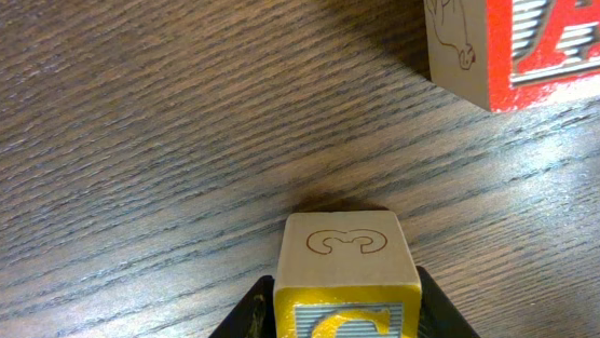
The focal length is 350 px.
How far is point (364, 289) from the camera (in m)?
0.071
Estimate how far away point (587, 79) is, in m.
0.056
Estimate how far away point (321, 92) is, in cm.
8.6
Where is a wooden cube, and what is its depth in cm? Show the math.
Pixel: (346, 291)
Edges: (274, 287), (420, 287)
Span in pixels = 420 − 274 = 146 px
True span ≈ 2.9 cm
Distance from the camera = focal length × true span / span in pixels = 350 × 2.9 / 146 = 7.0 cm
